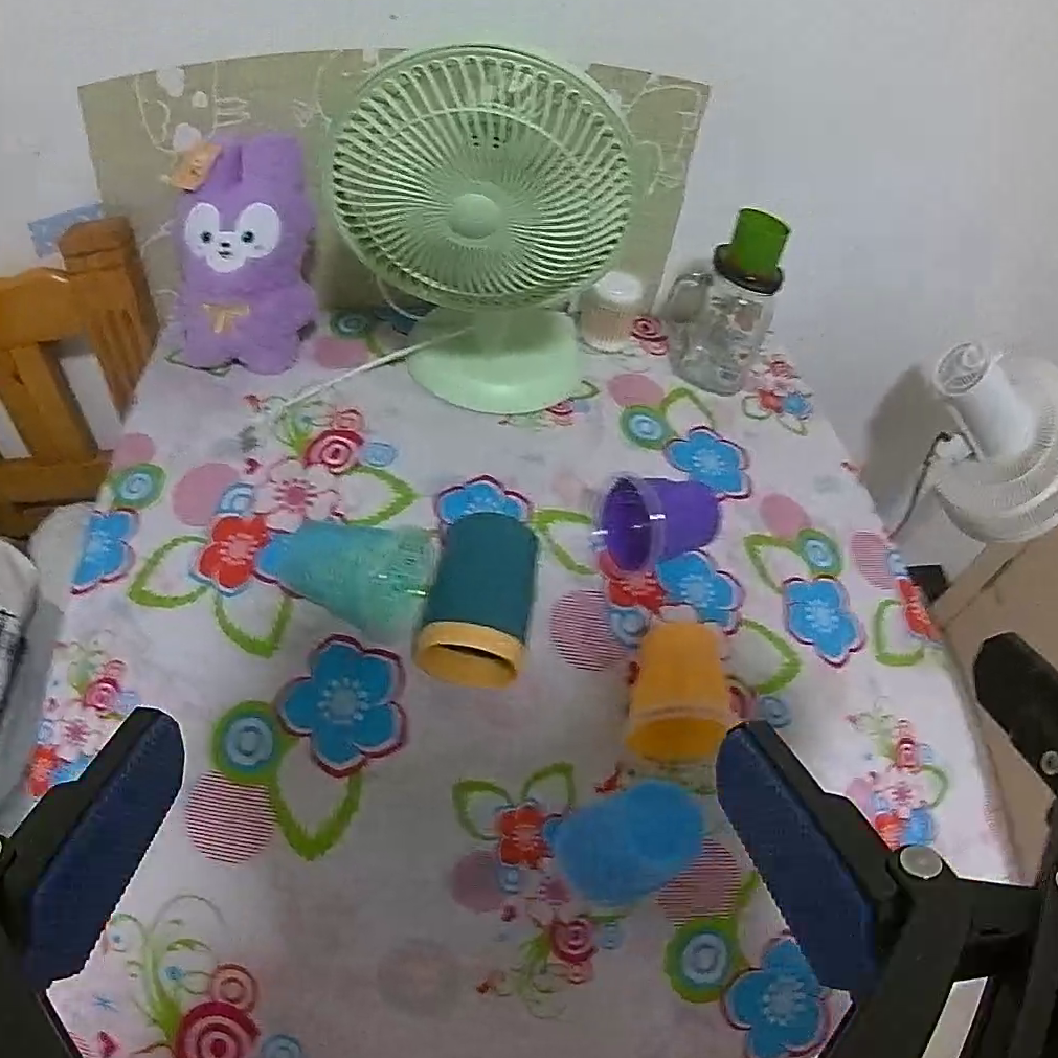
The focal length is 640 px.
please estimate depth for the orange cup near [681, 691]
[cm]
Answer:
34.3 cm
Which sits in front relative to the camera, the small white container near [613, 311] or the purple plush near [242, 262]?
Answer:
the purple plush
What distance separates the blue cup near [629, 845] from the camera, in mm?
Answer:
278 mm
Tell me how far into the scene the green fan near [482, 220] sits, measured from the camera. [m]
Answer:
0.378 m
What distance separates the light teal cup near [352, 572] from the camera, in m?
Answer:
0.390 m
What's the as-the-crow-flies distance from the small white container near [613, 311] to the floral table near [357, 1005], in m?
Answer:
0.618 m
